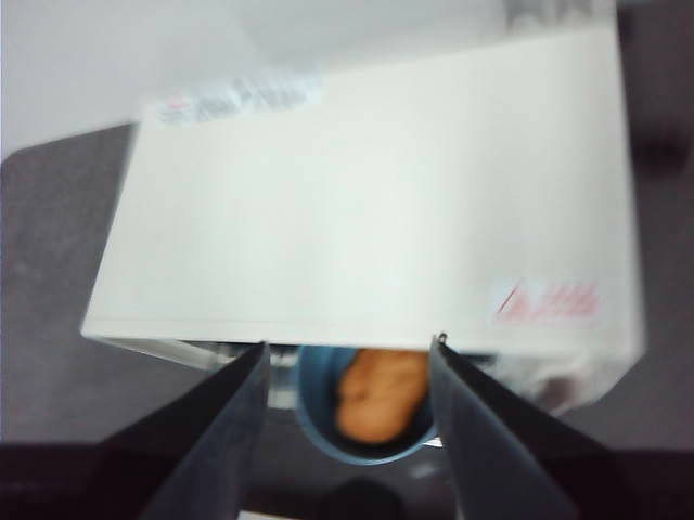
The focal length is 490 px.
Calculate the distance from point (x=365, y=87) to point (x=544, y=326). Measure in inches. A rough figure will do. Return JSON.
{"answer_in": 8}
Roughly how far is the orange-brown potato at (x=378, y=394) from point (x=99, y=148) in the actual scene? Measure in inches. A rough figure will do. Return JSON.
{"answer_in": 25}
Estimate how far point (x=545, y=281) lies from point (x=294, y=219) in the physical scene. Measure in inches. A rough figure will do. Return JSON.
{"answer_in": 6}
